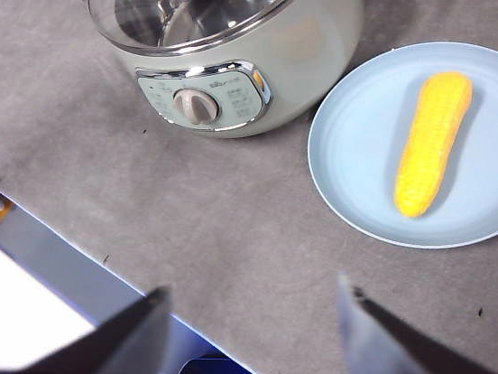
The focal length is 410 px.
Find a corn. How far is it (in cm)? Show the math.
Location: (445, 97)
Edges: (406, 215), (454, 71)
Size in the image = sqrt((454 - 406)^2 + (215 - 71)^2) = 152 px
Physical size: about 13.2 cm
Distance from the camera = focal length * physical size / size in the image = 410 * 13.2 / 152 = 35.6 cm
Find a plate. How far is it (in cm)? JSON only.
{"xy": [361, 126], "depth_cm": 39.1}
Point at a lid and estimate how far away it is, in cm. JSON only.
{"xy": [148, 27], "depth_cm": 42.7}
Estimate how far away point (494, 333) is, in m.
0.29
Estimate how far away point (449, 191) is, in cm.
34.0
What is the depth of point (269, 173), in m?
0.41
